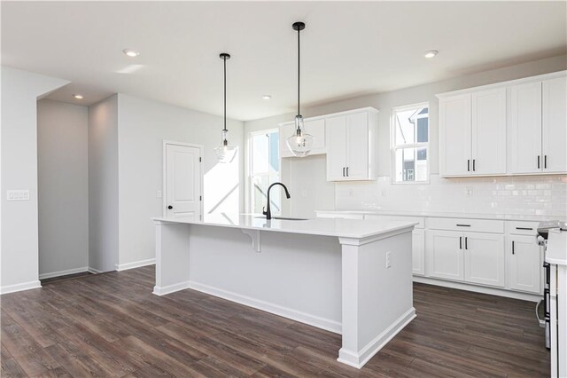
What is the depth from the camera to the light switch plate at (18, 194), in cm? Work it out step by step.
Edge pixels: (6, 195), (29, 195)
Real span across the line of sight ~ 28.3 cm
Span in pixels = 29 - 6 = 23 px
Focal length ~ 330 px
Distance from the camera = focal length * real span / span in pixels = 330 * 28.3 / 23 = 406.0 cm
